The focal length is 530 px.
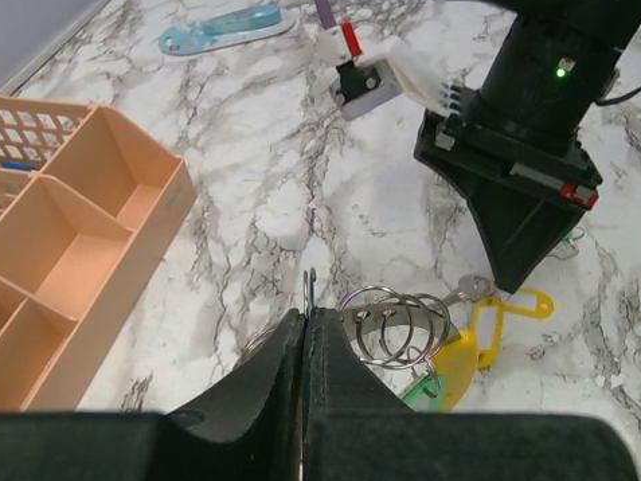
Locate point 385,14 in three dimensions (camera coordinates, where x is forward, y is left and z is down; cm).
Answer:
(65.5, -8.0, -28.0)

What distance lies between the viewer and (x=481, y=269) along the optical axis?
39.2cm

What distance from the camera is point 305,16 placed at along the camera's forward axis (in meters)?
0.668

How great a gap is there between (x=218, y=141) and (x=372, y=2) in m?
0.310

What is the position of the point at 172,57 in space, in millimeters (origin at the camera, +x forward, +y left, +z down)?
(637, 176, -218)

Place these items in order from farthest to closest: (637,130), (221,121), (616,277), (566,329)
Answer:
(221,121) > (637,130) > (616,277) > (566,329)

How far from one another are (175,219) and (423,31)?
377 mm

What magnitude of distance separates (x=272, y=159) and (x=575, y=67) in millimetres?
298

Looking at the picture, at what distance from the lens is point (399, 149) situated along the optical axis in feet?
1.604

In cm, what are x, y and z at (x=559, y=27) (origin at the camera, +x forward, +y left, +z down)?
(24.5, -11.3, -10.0)

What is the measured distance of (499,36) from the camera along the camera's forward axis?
1.960 feet

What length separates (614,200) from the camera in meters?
0.423

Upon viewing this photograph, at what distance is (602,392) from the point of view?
1.055 feet

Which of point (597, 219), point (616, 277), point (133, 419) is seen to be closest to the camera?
point (133, 419)

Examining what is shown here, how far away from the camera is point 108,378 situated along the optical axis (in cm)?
36.5

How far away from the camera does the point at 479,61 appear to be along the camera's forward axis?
56.9 cm

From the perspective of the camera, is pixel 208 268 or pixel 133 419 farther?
pixel 208 268

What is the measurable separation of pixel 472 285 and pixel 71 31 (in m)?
0.631

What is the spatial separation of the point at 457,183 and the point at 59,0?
0.658 meters

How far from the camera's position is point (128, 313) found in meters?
0.396

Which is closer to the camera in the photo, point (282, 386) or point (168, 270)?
point (282, 386)

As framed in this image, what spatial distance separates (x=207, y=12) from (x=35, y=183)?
42.2 cm

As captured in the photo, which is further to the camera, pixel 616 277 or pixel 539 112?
pixel 616 277
